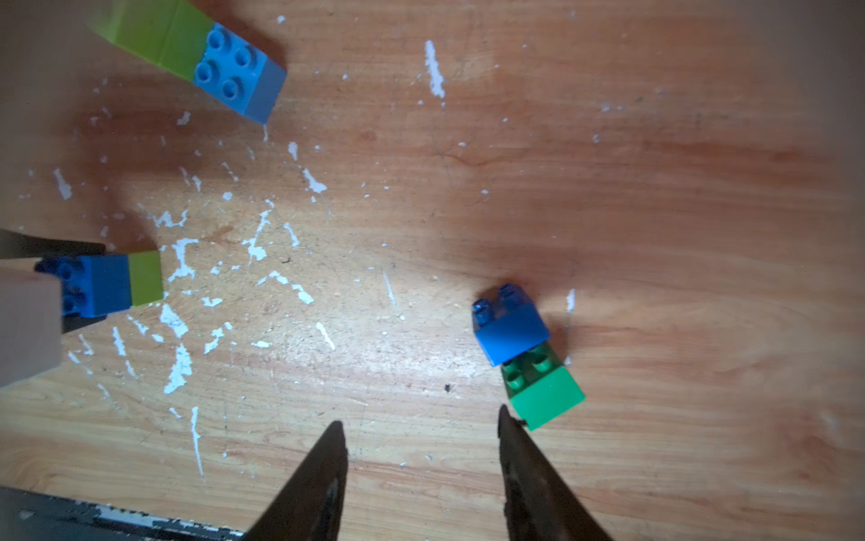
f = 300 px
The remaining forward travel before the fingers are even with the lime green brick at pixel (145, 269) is 10.8 cm.
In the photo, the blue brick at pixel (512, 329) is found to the right of the gripper.
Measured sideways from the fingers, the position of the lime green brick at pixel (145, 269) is 18.0 cm left.
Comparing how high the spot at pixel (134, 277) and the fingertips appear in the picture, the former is higher.
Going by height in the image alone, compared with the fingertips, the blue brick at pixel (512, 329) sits higher.
